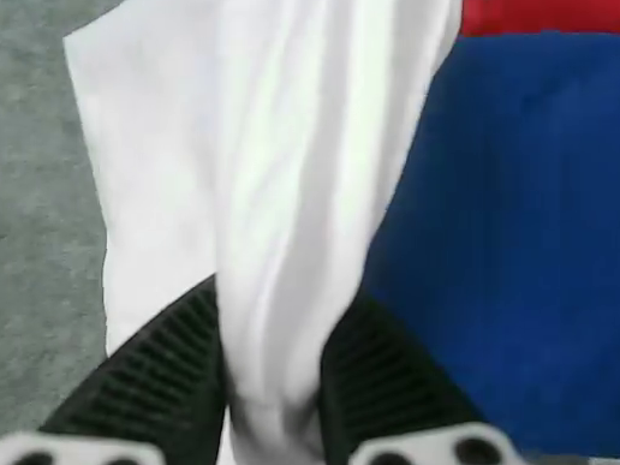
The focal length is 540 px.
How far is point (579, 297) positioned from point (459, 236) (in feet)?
0.141

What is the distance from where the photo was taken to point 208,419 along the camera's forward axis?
93mm

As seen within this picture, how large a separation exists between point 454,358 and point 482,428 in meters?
0.104

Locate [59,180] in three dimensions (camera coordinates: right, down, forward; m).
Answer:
(-0.105, -0.022, 0.228)

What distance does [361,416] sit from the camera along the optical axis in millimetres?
88

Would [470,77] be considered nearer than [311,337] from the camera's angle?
No

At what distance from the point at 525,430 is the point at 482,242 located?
6.3 centimetres

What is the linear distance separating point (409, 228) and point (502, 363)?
0.053 metres

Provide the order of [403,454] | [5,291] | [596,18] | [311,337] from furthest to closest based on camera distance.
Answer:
[5,291] > [596,18] > [311,337] > [403,454]

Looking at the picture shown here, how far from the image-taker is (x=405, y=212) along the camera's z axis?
0.591 ft

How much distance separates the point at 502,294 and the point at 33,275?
7.40 inches

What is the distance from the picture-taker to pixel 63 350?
237 mm

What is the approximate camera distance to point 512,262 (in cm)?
18.0

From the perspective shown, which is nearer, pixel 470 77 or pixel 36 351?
pixel 470 77

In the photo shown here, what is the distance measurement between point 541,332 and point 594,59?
0.298ft

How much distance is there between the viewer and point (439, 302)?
182 mm

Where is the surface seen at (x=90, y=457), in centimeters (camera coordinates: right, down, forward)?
(-2.9, 3.0, 7.5)

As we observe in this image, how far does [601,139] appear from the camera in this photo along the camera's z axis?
17.7cm

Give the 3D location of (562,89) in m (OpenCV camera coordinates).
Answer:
(0.082, -0.046, 0.177)

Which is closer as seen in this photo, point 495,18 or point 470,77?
point 470,77

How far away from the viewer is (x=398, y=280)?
0.596 ft

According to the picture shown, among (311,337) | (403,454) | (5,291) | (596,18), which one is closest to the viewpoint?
(403,454)

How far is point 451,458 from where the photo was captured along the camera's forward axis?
7.7 cm
